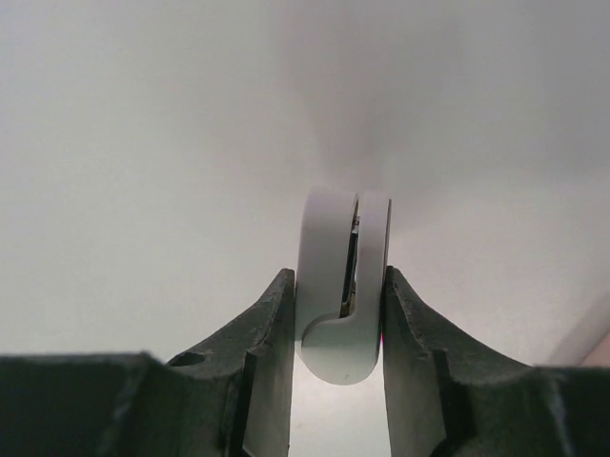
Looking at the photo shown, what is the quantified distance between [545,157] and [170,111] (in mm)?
178

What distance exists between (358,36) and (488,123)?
0.067 metres

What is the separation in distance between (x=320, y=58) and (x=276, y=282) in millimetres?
110

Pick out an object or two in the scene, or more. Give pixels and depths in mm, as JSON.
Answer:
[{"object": "stapler", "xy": [342, 287], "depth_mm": 121}]

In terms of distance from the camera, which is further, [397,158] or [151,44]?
[151,44]

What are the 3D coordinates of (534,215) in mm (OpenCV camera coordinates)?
(99, -6, 168)

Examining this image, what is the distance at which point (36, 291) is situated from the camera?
271 mm

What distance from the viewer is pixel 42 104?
0.238m

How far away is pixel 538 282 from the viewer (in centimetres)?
17.3

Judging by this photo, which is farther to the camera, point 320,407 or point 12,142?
point 12,142

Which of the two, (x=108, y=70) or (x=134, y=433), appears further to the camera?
(x=108, y=70)

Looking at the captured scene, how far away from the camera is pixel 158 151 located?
221 millimetres

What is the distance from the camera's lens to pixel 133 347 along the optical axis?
0.256 metres

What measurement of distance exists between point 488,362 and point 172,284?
200mm

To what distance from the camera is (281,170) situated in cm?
20.1

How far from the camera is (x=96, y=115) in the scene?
0.228 meters

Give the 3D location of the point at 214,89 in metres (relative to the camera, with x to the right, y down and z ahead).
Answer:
(-0.043, -0.068, 0.203)

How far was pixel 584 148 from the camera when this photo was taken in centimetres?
15.6
